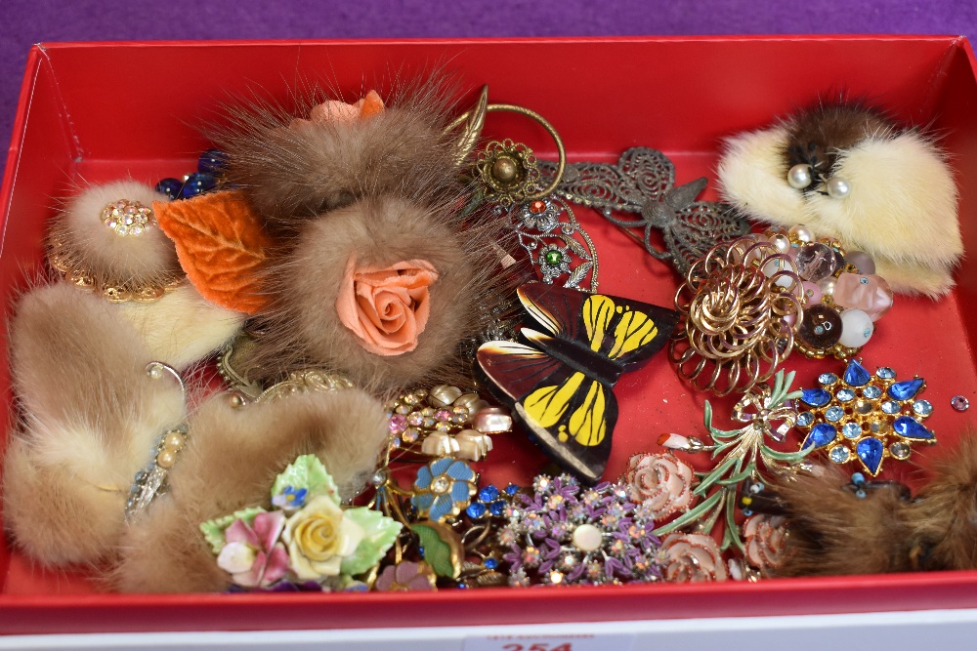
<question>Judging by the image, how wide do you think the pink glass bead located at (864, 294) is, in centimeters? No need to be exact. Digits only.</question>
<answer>1</answer>
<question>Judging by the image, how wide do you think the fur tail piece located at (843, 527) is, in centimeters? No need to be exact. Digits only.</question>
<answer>3</answer>
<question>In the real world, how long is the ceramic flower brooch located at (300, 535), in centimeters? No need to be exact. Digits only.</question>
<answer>5</answer>
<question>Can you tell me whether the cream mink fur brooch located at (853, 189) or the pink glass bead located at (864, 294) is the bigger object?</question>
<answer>cream mink fur brooch</answer>
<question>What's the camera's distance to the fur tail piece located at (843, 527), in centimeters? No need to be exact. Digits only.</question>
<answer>35</answer>
